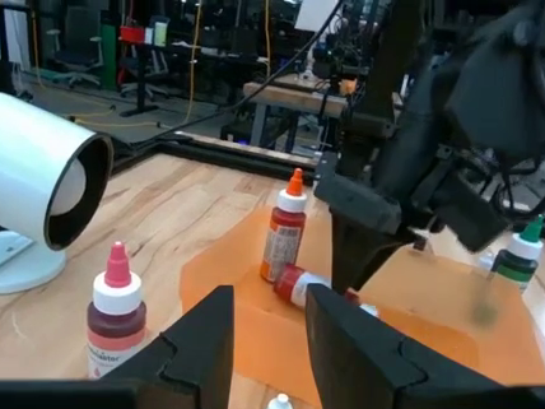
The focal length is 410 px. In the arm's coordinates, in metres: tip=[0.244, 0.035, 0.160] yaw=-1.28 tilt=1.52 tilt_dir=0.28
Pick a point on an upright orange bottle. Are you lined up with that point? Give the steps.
Upright orange bottle: pixel (287, 229)
Going straight down, the gripper lands: below the picture
Error right in the picture ≈ 0.053 m
Error up in the picture ≈ 0.279 m
Picture right, in the arm's axes = (cos(yaw), sin(yaw)) = (cos(-1.28), sin(-1.28)) = (0.287, -0.958)
Picture up, in the arm's axes = (-sin(yaw), cos(yaw)) = (0.958, 0.287)
Move = error right * picture right + error up * picture up = 0.053 * (0.287, -0.958) + 0.279 * (0.958, 0.287) = (0.282, 0.029) m
New position = tip + move = (0.244, 0.035) + (0.282, 0.029) = (0.526, 0.064) m
Length of the move = sqrt(0.282^2 + 0.029^2) = 0.283 m
Lined up (within 0.02 m)? 0.283 >= 0.02, so no
